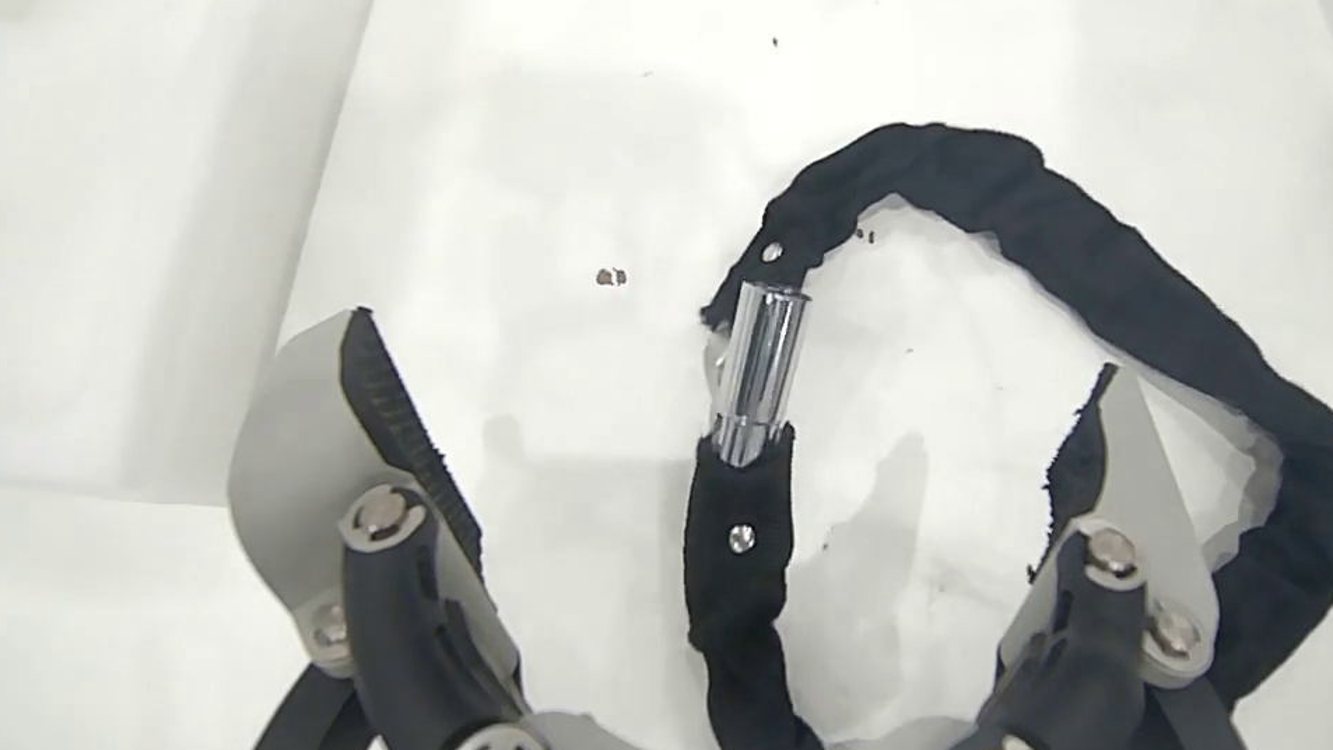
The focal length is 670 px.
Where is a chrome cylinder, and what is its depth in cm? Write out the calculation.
Pixel: (768, 315)
Edges: (737, 466), (772, 287)
Size in the image = √((772 − 737)² + (466 − 287)²) = 182 px
Physical size ≈ 4.6 cm
Distance = focal length × physical size ÷ size in the image = 670 × 4.6 ÷ 182 = 16.9 cm
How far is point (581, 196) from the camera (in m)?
0.217
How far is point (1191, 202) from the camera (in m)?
0.231
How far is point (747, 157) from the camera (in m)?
0.224
